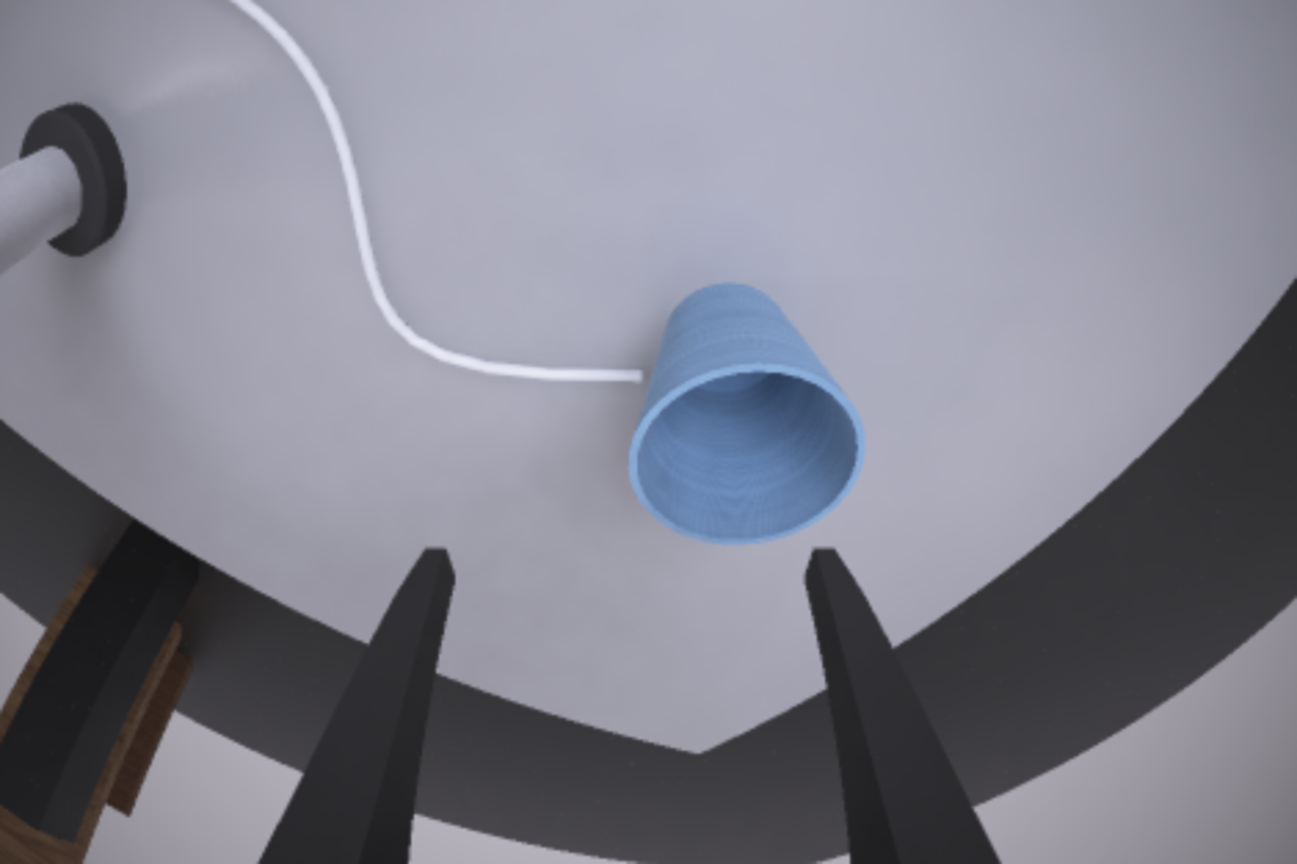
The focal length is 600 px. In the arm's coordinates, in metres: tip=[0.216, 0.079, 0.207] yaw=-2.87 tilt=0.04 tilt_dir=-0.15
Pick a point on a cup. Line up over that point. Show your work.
Cup: at (740, 426)
Where the gripper would land: (644, 266)
Error right in the picture ≈ 0.046 m
Error up in the picture ≈ -0.068 m
Picture right, in the arm's axes = (cos(yaw), sin(yaw)) = (cos(-2.87), sin(-2.87)) = (-0.963, -0.268)
Picture up, in the arm's axes = (-sin(yaw), cos(yaw)) = (0.268, -0.963)
Move = error right · picture right + error up · picture up = 0.046 · (-0.963, -0.268) + (-0.068) · (0.268, -0.963) = (-0.063, 0.053) m
Goal = tip + move = (0.216, 0.079) + (-0.063, 0.053) = (0.153, 0.132) m
Length of the move = √((-0.063)² + 0.053²) = 0.082 m
Lined up to begin with (within 0.02 m)? 0.082 ≥ 0.02, so no
